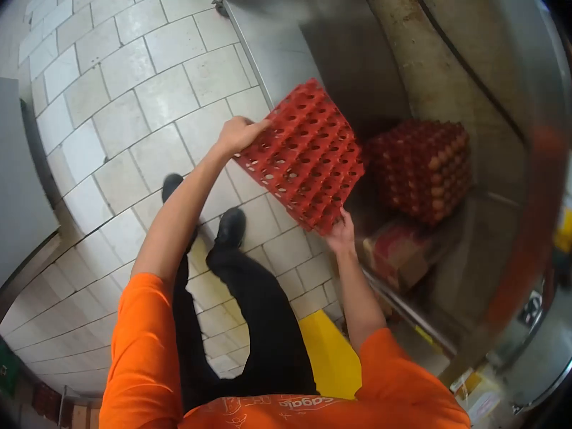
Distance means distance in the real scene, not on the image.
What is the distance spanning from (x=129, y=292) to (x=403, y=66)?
1178mm

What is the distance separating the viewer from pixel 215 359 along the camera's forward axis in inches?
44.15

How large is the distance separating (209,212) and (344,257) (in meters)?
0.557

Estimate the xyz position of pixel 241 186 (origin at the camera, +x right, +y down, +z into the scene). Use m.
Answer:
(-0.174, -0.110, 0.855)

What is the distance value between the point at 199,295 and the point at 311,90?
969mm

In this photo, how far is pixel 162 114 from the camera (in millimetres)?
642

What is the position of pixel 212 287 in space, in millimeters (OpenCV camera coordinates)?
(-345, 352, 968)

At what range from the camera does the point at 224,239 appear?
84.6cm

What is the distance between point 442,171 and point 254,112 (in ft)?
2.253

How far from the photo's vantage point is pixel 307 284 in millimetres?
1150

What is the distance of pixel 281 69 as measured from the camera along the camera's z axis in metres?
0.585

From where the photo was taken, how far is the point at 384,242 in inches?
34.98

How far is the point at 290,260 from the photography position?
104.6 cm

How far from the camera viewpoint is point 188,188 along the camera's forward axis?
275 millimetres

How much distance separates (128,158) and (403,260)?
1.209 metres

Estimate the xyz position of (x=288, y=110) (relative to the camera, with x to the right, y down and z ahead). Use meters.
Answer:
(0.007, -0.227, 0.447)

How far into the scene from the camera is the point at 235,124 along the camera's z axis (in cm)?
37.6

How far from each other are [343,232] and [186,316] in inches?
17.09
